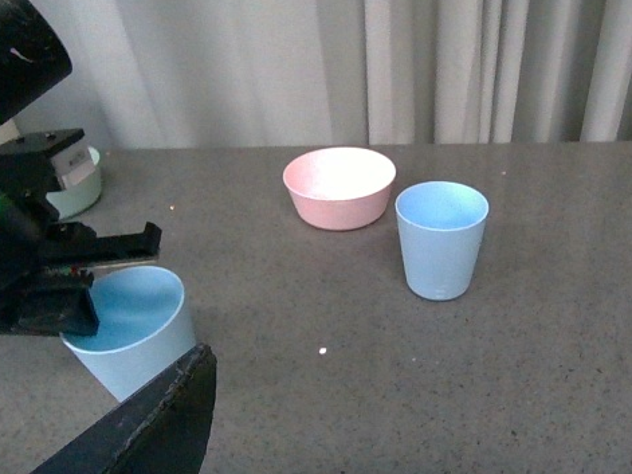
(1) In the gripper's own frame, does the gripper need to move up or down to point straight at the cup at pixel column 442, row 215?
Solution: down
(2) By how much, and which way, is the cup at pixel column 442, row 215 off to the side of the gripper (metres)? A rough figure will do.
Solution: right 0.04m
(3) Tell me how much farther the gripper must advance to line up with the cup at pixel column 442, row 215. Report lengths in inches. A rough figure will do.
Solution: 14in
